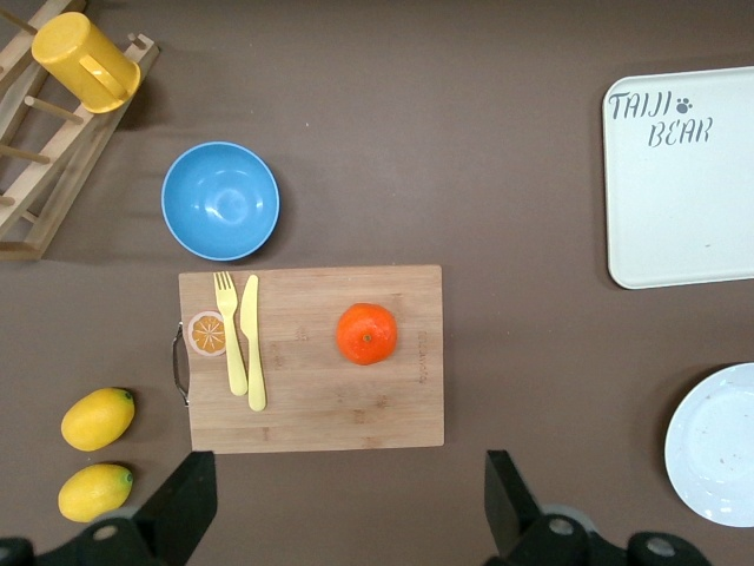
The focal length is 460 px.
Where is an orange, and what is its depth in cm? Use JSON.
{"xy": [368, 329], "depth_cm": 52.1}
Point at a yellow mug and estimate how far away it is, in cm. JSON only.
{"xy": [68, 46], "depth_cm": 43.8}
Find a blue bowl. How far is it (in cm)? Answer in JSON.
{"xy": [220, 197], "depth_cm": 55.8}
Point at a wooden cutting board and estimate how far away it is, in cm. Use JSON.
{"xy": [328, 403], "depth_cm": 58.8}
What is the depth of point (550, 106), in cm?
57.1
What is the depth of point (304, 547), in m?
0.62
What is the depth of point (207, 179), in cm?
54.9
